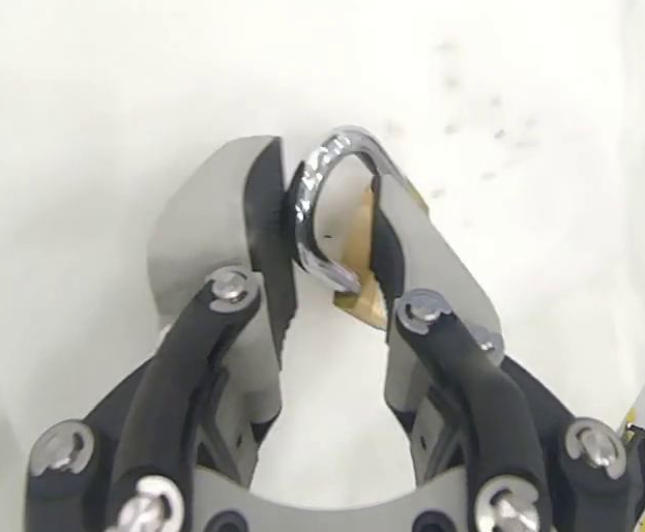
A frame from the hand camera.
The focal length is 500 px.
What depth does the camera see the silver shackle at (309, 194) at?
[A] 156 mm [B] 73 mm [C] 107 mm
[C]
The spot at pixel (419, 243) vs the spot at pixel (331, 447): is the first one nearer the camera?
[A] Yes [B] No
[A]
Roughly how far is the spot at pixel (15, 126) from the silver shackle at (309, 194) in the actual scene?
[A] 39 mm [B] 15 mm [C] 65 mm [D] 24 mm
[C]
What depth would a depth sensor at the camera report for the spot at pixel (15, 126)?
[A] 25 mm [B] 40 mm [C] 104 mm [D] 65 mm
[C]
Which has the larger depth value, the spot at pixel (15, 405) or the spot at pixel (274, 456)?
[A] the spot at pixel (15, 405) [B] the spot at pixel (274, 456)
[B]
